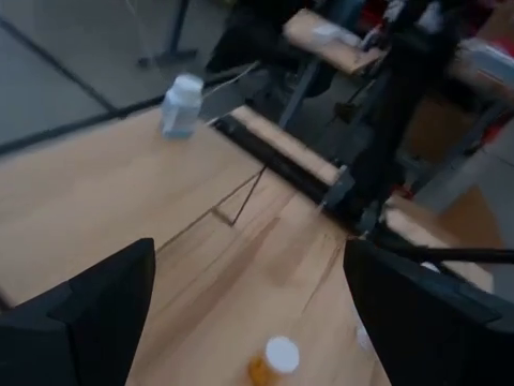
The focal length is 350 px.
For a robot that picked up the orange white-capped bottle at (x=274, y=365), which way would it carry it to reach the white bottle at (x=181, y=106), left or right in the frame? left
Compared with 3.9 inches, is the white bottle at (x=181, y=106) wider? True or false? false
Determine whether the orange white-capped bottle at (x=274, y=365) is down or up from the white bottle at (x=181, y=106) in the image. down
